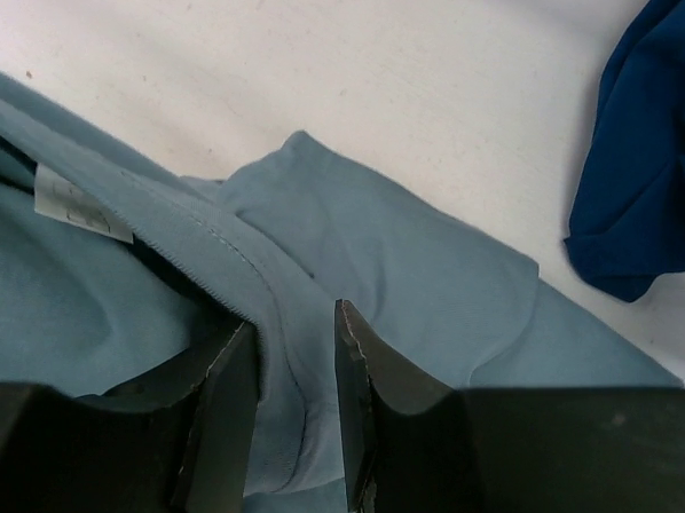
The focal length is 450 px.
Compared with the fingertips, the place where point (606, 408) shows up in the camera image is lower.
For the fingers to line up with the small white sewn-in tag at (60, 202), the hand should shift 6.3 centimeters left.
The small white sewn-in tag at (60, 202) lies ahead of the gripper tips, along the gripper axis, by 0.6 centimeters.
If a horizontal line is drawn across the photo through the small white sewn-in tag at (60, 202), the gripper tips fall below it.
